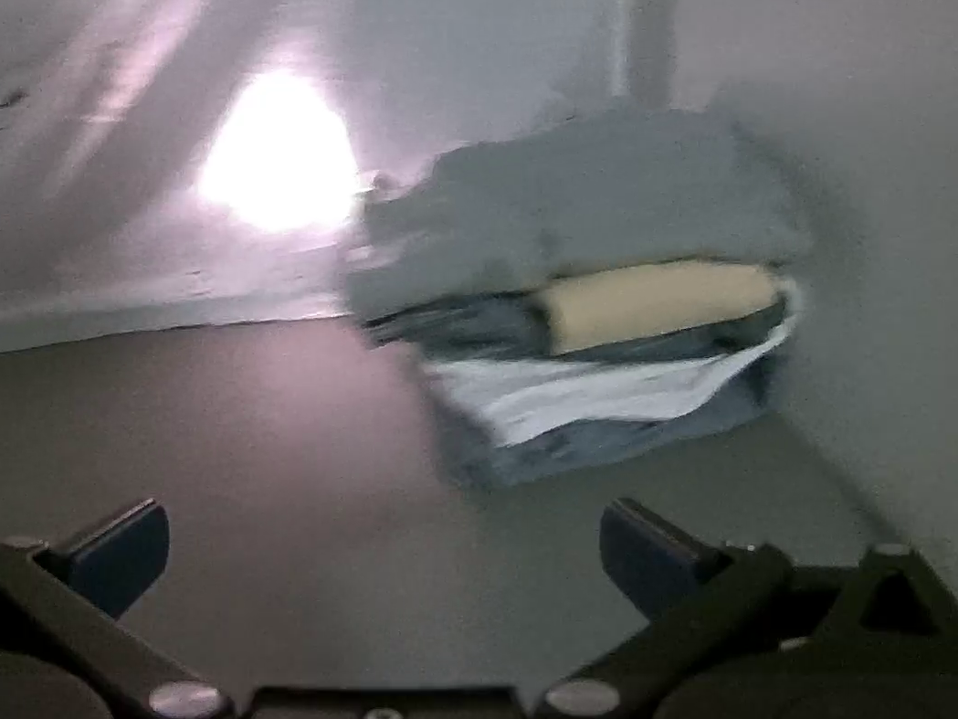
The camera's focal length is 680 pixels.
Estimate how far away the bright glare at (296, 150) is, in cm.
72.8
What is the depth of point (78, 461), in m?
0.525
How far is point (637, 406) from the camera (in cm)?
48.9
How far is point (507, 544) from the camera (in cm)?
45.7
